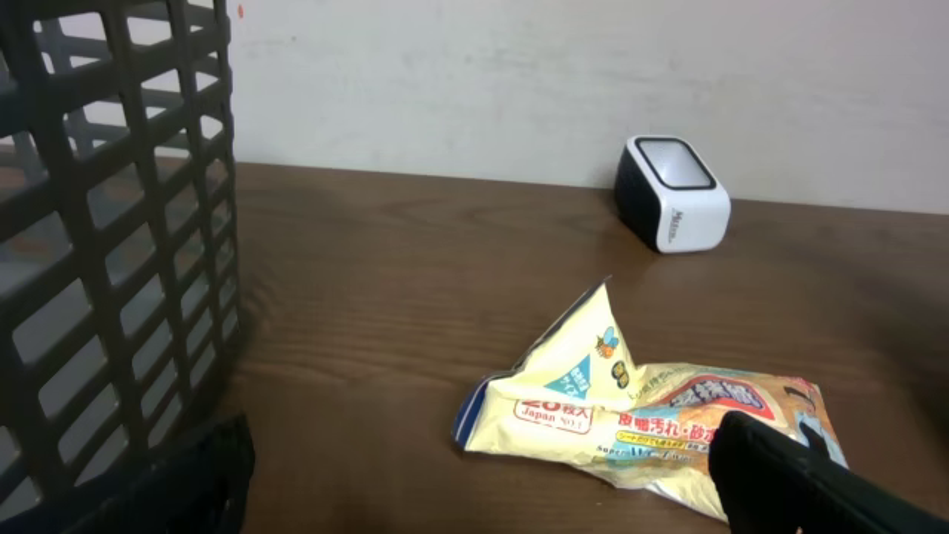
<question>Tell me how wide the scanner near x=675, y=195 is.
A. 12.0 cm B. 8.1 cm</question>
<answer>A</answer>
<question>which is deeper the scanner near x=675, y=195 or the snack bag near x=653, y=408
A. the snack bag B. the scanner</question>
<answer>B</answer>
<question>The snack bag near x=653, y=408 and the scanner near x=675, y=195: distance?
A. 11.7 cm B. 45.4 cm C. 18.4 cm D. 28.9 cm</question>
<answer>D</answer>
